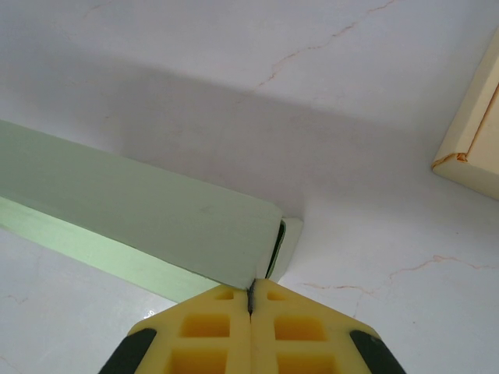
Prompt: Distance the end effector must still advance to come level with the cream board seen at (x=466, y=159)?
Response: 0.074 m

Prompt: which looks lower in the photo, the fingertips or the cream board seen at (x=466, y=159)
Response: the fingertips

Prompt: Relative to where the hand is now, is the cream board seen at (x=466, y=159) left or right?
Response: right

